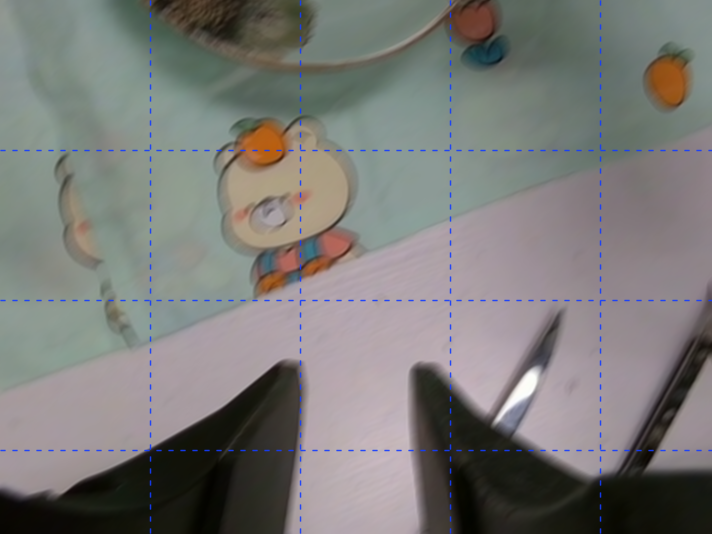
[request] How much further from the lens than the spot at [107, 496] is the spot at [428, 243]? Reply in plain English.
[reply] The additional distance from the camera to the spot at [428, 243], beyond the spot at [107, 496], is 0.275 metres.
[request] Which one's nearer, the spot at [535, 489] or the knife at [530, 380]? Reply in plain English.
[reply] The nearer to the camera, of the spot at [535, 489] and the knife at [530, 380], is the spot at [535, 489].
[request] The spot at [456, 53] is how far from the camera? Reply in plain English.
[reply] The spot at [456, 53] sits 0.346 metres from the camera.
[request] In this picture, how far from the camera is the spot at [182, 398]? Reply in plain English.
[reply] From where the picture was taken, the spot at [182, 398] is about 0.301 metres away.
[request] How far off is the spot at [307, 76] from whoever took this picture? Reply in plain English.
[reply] The spot at [307, 76] is at a depth of 0.321 metres.
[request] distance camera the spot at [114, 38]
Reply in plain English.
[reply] In camera coordinates, the spot at [114, 38] has a depth of 0.294 metres.
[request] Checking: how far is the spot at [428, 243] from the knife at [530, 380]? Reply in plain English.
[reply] The estimated distance from the knife at [530, 380] to the spot at [428, 243] is 0.108 metres.
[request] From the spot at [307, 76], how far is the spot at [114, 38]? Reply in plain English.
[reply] Going straight from the spot at [307, 76] to the spot at [114, 38] covers 0.094 metres.
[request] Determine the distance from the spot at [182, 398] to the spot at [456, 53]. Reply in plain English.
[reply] The vector from the spot at [182, 398] to the spot at [456, 53] has a length of 0.242 metres.
